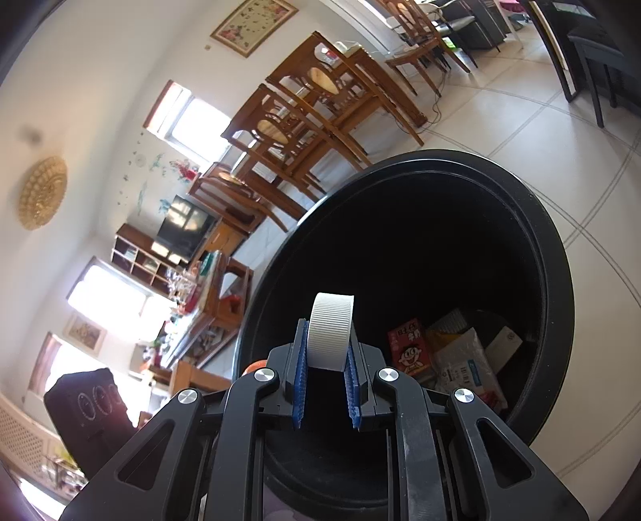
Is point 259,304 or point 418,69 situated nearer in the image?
point 259,304

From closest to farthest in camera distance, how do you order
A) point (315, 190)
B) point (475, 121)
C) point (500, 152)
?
point (500, 152) → point (475, 121) → point (315, 190)

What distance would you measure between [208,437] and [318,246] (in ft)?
0.668

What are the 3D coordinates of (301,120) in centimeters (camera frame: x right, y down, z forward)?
(-11.5, -87.2, 126.3)

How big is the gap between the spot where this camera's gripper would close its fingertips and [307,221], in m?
0.135

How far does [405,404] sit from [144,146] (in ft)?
13.227

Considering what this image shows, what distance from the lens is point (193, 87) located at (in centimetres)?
222.2

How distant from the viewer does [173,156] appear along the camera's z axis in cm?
278.4

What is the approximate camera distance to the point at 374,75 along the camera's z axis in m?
1.184

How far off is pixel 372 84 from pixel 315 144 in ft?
1.800

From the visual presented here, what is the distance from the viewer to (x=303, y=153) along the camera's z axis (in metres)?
1.491

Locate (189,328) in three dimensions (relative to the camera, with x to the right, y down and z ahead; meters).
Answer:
(-1.106, 0.497, 1.818)

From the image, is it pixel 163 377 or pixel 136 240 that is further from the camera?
pixel 136 240

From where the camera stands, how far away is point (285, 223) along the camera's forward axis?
2.420 m

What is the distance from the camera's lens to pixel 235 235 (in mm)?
3186

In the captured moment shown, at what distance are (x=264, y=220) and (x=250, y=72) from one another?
2.004 meters

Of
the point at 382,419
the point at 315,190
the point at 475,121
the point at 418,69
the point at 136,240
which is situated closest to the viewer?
the point at 382,419

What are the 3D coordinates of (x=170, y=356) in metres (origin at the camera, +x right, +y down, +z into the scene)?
(-1.528, 0.877, 2.055)

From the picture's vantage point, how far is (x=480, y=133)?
3.304 feet

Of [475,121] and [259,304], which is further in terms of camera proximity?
[475,121]

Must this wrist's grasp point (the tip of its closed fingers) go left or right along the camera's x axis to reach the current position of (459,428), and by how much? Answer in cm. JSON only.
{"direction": "right", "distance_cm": 3.7}

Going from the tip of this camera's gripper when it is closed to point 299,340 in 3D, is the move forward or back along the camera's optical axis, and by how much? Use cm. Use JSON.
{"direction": "back", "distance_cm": 2.7}

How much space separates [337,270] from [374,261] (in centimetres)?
3.9

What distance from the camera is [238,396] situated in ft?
0.210

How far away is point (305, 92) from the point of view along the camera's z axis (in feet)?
3.868

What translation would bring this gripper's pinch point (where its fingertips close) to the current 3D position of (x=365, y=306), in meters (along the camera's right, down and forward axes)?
(0.049, 0.005, 0.144)

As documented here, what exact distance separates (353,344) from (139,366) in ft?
13.208
